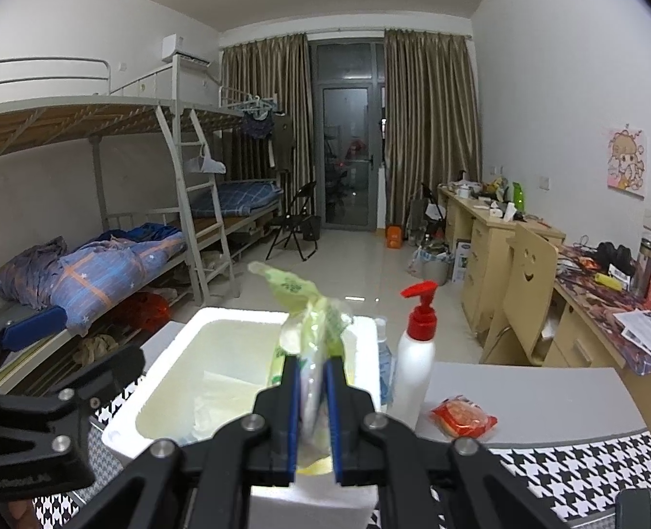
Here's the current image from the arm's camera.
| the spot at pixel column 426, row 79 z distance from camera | 2.98 metres |
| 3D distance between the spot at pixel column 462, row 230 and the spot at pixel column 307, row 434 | 2.59 metres |
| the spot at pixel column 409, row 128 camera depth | 3.24 metres |
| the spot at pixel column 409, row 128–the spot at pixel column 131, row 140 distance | 3.05 metres |
